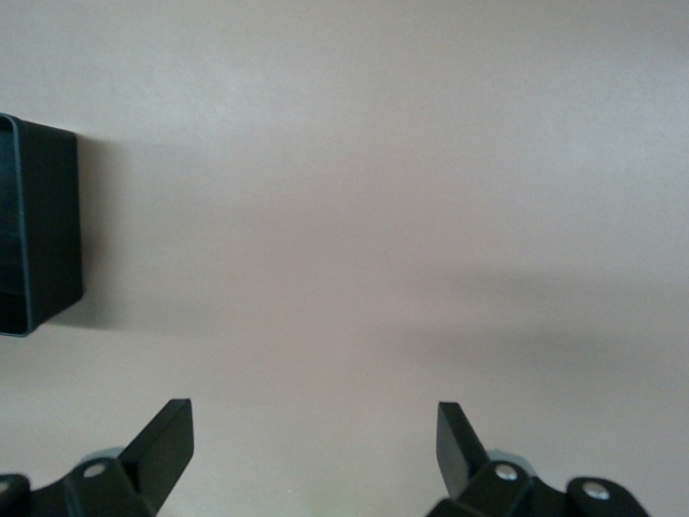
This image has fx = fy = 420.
> please estimate depth for the surface at (600,274)
Answer in cm. Reply in plain English.
Seen from the camera, the surface at (600,274) lies at a depth of 52.0cm.
> How far from the camera would you say the surface at (548,177) is, in cm? Reply in plain English.
From where the picture was taken, the surface at (548,177) is about 49.9cm away.
> From the camera, how far is the surface at (637,420), in cm? Reply in plain English.
The distance between the camera and the surface at (637,420) comes out to 55.8cm.
> How far is the surface at (604,153) from the surface at (637,420), in cm? Reply in plain English.
The segment joining the surface at (604,153) and the surface at (637,420) has a length of 36.1cm.
> I'd like the distance from the camera to the surface at (368,170). Answer in cm. Reply in plain English.
The distance between the camera and the surface at (368,170) comes out to 50.8cm.
> Measure the straight-line distance from the surface at (416,474) to the surface at (482,148). Answer in cm. Reply in plain English.
The real-world distance between the surface at (416,474) and the surface at (482,148) is approximately 45.6cm.
> Which is nearest the camera out of the surface at (604,153) and the surface at (416,474)? Reply in plain English.
Between the surface at (604,153) and the surface at (416,474), the one that comes first in depth is the surface at (604,153).
